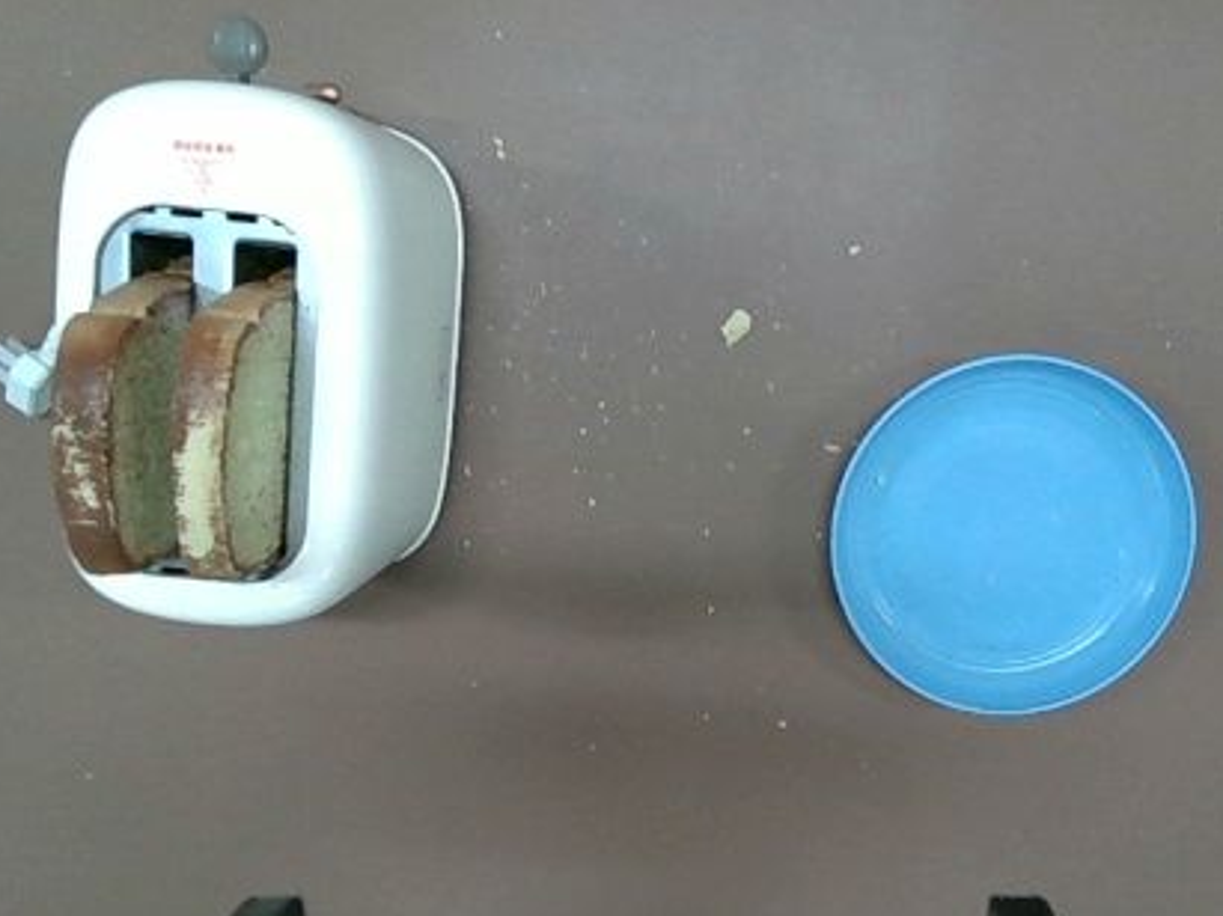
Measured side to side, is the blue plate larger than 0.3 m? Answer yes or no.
No
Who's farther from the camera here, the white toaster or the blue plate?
blue plate
